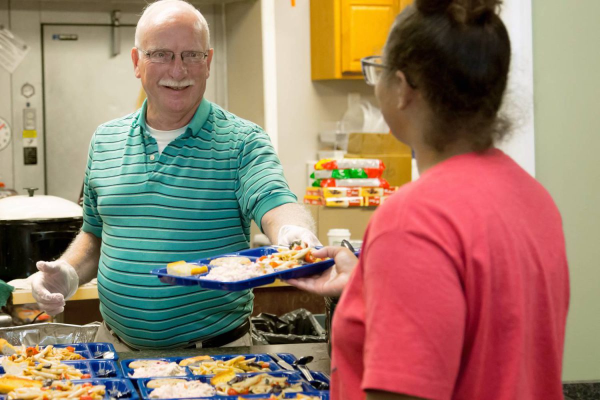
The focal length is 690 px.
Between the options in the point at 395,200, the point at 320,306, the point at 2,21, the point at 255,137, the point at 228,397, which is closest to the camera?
the point at 395,200

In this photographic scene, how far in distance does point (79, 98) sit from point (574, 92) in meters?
3.41

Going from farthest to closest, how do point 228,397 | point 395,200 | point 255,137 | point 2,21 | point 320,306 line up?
point 2,21
point 320,306
point 255,137
point 228,397
point 395,200

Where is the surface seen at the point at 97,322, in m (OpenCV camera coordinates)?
(-0.73, 0.44, 2.47)

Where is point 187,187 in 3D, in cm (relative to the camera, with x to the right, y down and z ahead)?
(-35, -4, 212)

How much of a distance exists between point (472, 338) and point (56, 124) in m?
4.34

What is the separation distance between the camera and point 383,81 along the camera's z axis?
0.96 m

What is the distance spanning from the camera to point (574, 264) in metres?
2.46

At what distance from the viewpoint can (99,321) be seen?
338 cm

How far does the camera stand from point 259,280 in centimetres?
151

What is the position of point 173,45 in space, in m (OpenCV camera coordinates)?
(-0.40, -0.49, 2.20)

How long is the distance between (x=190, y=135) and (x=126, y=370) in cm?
83

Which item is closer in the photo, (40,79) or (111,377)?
(111,377)

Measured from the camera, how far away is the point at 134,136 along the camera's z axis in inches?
89.7

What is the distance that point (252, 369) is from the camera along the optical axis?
5.51ft

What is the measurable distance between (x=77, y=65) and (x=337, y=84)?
5.96 feet

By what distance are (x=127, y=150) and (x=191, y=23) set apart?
0.46m

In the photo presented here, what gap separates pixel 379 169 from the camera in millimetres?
4273

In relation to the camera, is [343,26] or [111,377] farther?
[343,26]

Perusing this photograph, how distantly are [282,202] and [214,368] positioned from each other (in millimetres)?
543

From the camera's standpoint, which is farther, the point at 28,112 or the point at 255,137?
the point at 28,112

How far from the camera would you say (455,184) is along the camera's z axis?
2.85 ft

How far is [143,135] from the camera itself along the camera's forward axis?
2.25 metres
